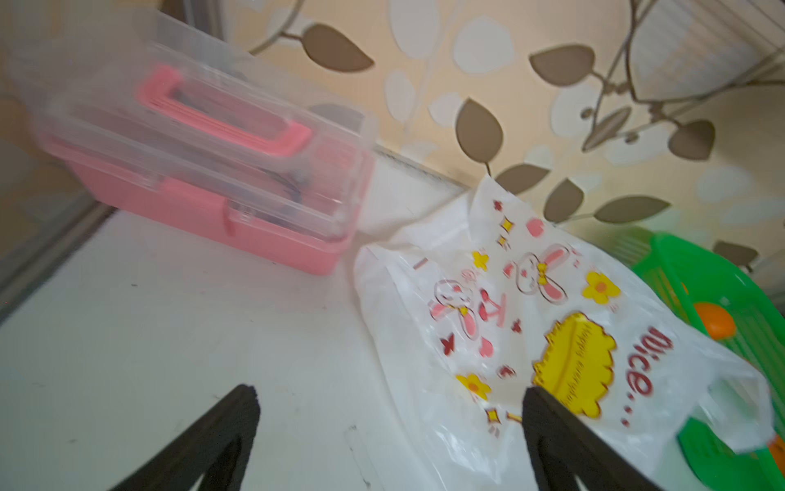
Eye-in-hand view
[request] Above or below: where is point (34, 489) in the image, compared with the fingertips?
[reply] Below
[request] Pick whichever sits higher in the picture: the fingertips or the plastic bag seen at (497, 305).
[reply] The plastic bag seen at (497, 305)
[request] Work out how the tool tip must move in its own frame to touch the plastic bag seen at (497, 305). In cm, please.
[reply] right by 15.4, down by 16.5, forward by 25.4
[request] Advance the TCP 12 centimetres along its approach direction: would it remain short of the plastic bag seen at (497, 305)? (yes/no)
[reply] Yes
